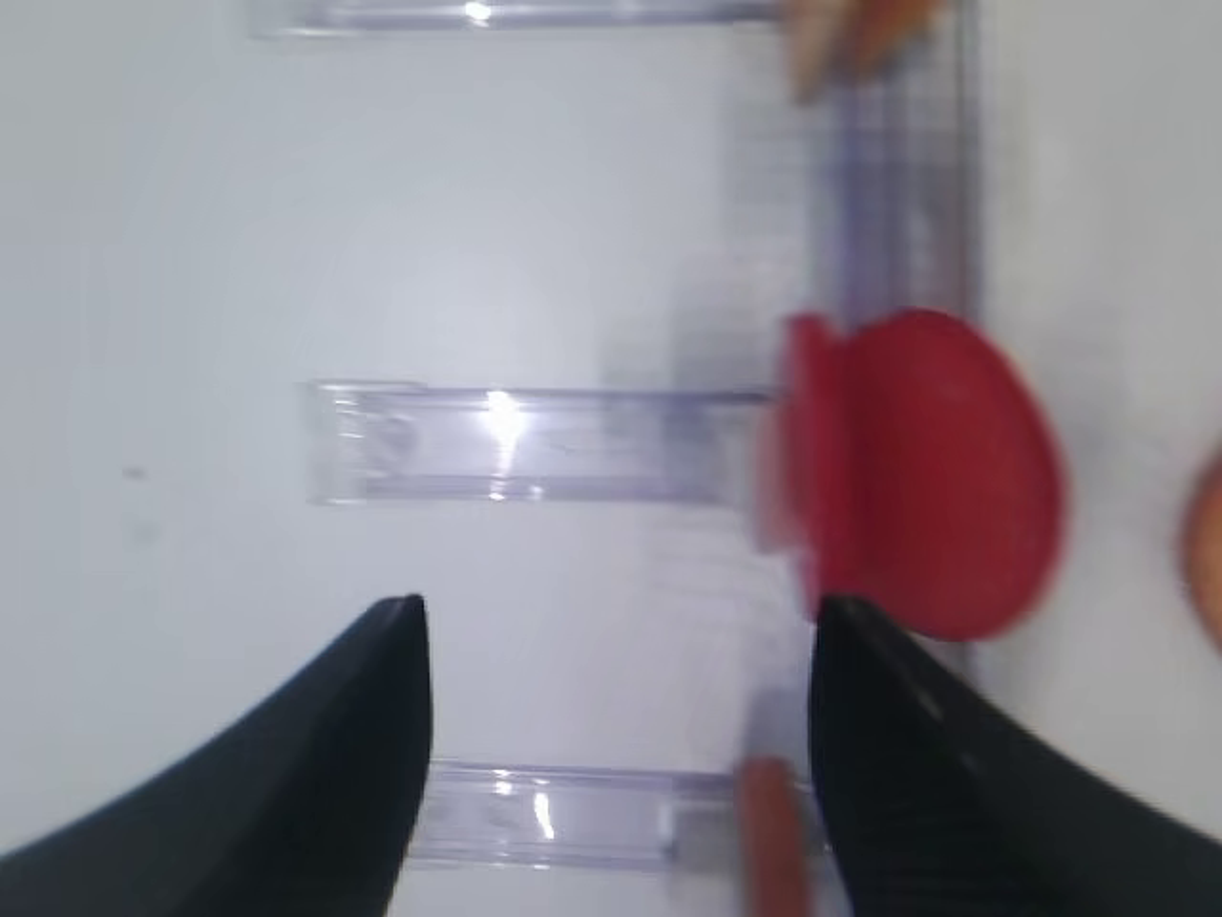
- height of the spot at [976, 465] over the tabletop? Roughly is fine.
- Its height is 7 centimeters.
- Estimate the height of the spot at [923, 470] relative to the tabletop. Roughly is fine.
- Its height is 7 centimeters.
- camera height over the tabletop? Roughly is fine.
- It's 29 centimeters up.
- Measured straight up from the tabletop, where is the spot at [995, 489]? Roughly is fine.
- Its height is 7 centimeters.
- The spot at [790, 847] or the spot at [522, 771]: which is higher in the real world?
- The spot at [790, 847] is higher.
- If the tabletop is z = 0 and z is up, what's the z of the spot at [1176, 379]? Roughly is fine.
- It's 0 centimeters up.
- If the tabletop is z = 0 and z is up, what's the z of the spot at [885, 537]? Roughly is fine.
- It's 6 centimeters up.
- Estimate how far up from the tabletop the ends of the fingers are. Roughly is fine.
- The tips are 17 centimeters up.
